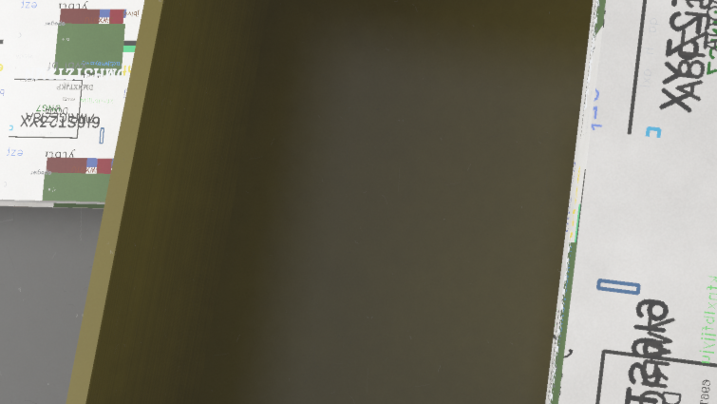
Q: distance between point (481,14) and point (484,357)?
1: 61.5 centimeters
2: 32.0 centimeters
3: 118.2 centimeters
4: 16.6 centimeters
4
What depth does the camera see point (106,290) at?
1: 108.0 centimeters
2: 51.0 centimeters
2
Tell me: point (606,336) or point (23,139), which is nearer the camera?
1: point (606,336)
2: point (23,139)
1
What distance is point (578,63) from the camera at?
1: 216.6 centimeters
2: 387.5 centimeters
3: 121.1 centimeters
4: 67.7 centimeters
4
